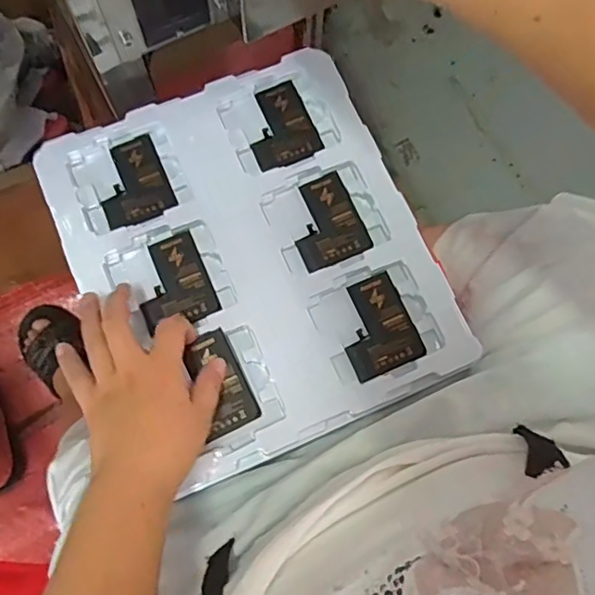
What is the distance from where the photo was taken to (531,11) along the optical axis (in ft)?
0.809

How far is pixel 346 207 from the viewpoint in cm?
51.3

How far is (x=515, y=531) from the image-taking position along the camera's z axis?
229 millimetres

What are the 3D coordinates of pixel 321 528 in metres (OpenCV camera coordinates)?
(0.014, 0.134, 0.344)

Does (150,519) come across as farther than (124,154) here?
No

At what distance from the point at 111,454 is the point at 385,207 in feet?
0.963

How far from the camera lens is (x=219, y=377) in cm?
44.4

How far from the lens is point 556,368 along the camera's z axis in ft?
1.472

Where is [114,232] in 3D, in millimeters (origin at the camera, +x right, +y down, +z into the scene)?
(-153, -54, 497)

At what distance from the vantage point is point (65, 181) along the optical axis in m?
0.501

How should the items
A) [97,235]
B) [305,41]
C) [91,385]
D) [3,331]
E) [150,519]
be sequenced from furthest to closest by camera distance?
[305,41] > [3,331] > [97,235] > [91,385] > [150,519]

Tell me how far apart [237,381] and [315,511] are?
0.135 meters

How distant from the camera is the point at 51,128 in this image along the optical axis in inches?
31.25

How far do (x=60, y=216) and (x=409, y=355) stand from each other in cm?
31.1

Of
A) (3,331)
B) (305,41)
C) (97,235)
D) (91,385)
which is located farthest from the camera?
(305,41)

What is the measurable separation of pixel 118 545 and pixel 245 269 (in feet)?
0.781

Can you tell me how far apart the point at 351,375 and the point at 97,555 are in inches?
9.05

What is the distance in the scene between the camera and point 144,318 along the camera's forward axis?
0.480 m

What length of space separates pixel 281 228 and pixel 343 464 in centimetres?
20.0

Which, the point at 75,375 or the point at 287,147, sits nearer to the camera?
the point at 75,375

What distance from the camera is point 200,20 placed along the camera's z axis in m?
0.494

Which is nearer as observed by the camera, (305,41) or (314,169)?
(314,169)

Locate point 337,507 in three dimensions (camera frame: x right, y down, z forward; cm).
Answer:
(2.4, 12.5, 35.3)
